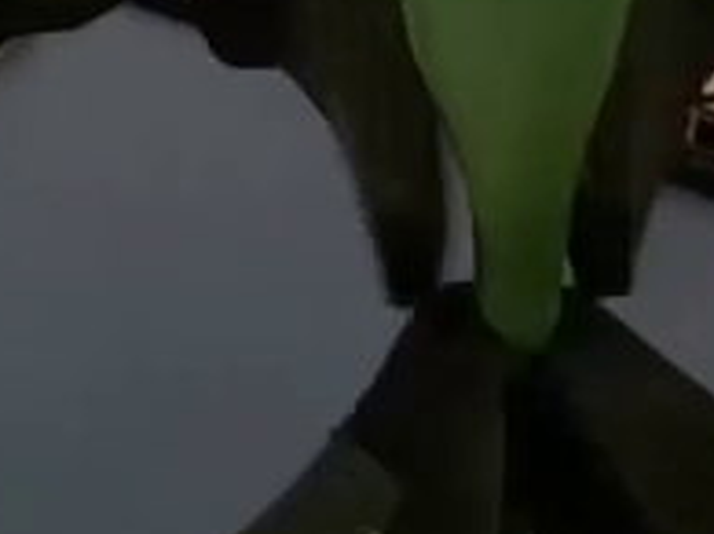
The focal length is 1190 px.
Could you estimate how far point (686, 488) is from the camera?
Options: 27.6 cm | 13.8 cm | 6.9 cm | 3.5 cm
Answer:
6.9 cm
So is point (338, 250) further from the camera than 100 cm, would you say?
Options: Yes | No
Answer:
No
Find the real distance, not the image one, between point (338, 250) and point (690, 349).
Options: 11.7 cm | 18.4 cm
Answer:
18.4 cm
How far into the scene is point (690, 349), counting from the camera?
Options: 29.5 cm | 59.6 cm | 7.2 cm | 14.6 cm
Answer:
59.6 cm
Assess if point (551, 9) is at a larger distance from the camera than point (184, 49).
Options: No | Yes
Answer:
No
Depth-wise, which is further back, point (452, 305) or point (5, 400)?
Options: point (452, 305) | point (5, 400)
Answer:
point (5, 400)
